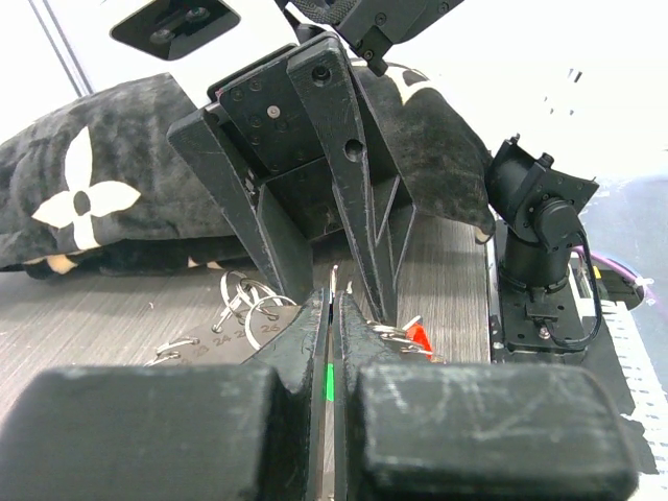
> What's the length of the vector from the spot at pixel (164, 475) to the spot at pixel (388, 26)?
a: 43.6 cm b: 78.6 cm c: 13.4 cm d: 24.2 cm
d
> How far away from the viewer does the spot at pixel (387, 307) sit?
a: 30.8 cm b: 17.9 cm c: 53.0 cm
b
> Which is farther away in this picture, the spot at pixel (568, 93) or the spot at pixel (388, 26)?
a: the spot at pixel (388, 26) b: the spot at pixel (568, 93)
b
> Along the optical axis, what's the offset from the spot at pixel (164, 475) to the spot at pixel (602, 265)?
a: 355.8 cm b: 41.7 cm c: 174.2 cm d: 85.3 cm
b
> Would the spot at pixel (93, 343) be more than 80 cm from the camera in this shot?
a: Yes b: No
b
